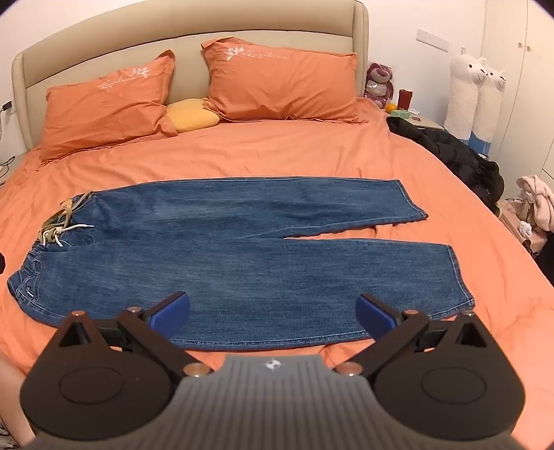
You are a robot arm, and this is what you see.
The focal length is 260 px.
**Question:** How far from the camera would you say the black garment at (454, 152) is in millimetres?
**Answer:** 997

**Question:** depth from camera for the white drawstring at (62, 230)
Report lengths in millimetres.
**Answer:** 476

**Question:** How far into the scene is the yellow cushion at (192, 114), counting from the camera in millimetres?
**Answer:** 923

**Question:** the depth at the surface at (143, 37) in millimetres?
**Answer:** 845

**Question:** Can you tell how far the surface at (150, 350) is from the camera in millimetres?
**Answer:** 63

